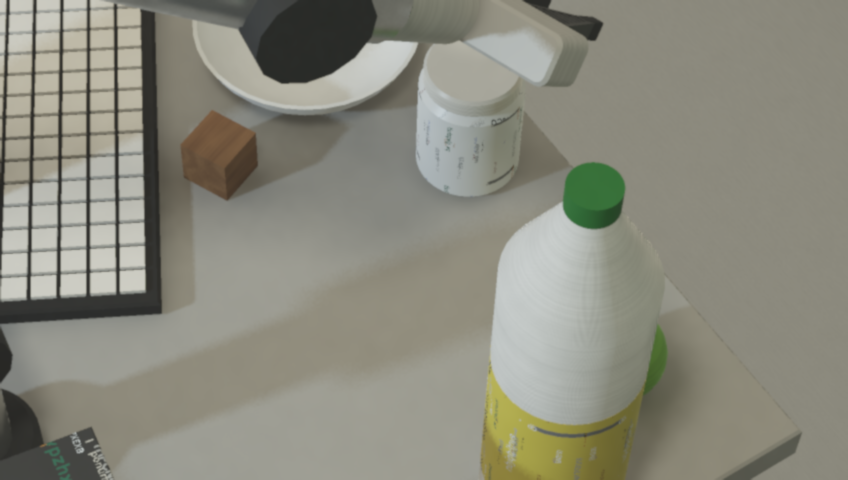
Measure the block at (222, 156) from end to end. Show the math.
Actual span ≈ 5.2 cm
Edges: (187, 137), (251, 172)
Apparent span = √((251 - 187)² + (172 - 137)²) = 73 px
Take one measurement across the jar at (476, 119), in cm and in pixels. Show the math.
Actual span ≈ 6.8 cm
Edges: (417, 114), (521, 124)
Apparent span = √((521 - 417)² + (124 - 114)²) = 104 px
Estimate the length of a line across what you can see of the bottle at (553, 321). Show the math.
Actual span ≈ 8.5 cm
Edges: (494, 316), (655, 332)
Apparent span = √((655 - 494)² + (332 - 316)²) = 162 px
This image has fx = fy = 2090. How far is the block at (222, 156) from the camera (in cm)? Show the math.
Distance = focal length × actual span / apparent span = 2090 × 5.2 / 73 = 148.9 cm
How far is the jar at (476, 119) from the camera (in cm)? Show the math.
Distance = focal length × actual span / apparent span = 2090 × 6.8 / 104 = 136.7 cm
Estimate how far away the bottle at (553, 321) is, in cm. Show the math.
Distance = focal length × actual span / apparent span = 2090 × 8.5 / 162 = 109.7 cm
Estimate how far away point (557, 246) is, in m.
1.052
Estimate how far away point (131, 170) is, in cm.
140.0
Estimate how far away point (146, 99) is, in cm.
144.1
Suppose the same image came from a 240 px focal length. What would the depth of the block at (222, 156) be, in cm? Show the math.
Distance = focal length × actual span / apparent span = 240 × 5.2 / 73 = 17.1 cm
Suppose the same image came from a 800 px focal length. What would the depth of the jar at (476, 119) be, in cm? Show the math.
Distance = focal length × actual span / apparent span = 800 × 6.8 / 104 = 52.3 cm
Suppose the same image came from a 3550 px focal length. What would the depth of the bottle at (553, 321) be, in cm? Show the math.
Distance = focal length × actual span / apparent span = 3550 × 8.5 / 162 = 186.3 cm
